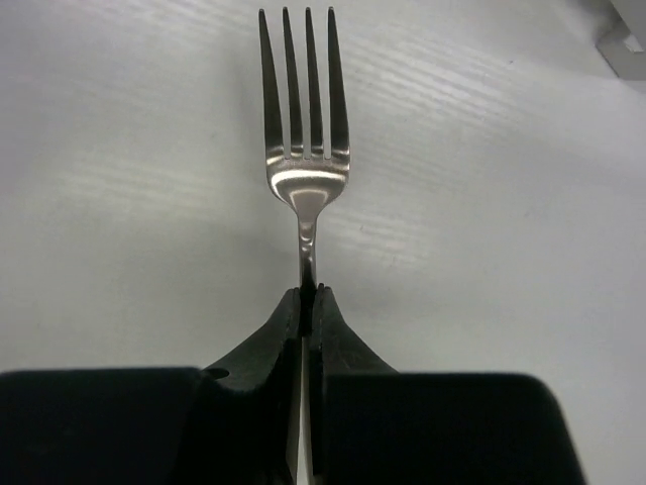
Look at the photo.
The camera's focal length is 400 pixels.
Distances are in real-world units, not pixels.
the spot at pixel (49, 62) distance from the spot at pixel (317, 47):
8.6 centimeters
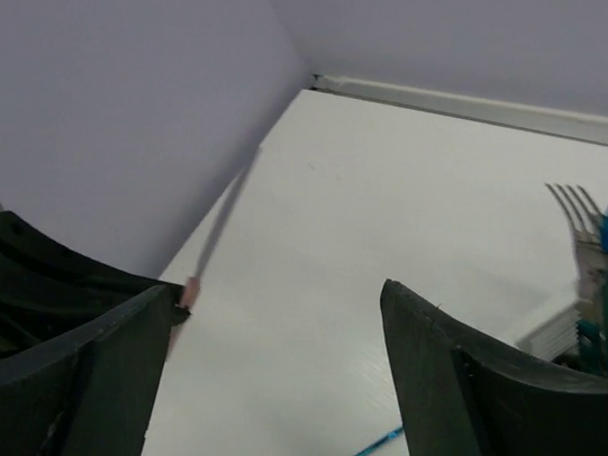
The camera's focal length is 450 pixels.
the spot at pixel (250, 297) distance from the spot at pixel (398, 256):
19.8 centimeters
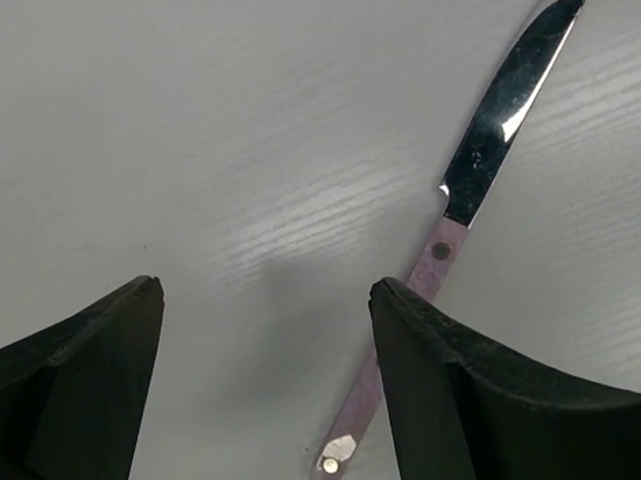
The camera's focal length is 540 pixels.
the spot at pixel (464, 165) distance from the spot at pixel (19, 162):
19.0 centimeters
